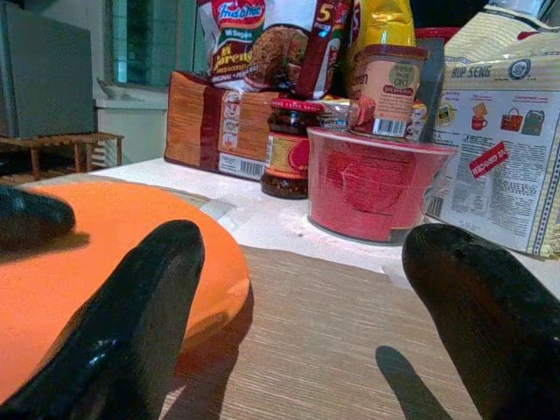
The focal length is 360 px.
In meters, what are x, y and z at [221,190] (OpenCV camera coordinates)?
(-0.064, -0.019, 0.403)

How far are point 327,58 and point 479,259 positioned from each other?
0.384 metres

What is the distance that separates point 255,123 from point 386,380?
0.356 meters

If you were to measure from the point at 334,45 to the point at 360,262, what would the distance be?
10.81 inches

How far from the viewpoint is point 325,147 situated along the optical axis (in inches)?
11.46

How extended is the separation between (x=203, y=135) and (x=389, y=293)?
341 mm

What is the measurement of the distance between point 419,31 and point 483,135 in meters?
0.186

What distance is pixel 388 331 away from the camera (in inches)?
6.76

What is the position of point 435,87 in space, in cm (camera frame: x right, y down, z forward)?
(18.2, -13.9, 40.6)

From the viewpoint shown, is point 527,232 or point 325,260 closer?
point 325,260

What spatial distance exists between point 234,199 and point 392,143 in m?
0.176

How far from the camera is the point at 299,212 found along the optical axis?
0.362m

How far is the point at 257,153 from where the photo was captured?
0.452m

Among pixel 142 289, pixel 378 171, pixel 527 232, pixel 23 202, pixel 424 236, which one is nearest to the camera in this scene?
pixel 142 289

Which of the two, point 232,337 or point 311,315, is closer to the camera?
point 232,337

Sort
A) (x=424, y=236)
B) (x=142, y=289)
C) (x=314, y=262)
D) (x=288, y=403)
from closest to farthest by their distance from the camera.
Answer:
(x=142, y=289) < (x=424, y=236) < (x=288, y=403) < (x=314, y=262)

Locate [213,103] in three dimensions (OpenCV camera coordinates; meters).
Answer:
(-0.082, -0.132, 0.451)

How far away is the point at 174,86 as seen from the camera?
47.2 cm

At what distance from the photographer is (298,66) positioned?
0.415 meters

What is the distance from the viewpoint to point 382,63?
0.306 m

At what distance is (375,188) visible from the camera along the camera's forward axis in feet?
0.912

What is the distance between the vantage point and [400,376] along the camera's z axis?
0.465 feet

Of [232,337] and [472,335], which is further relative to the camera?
[232,337]
